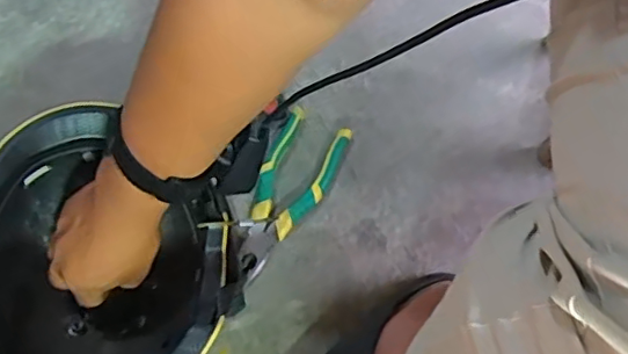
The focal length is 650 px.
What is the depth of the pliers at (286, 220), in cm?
65.8
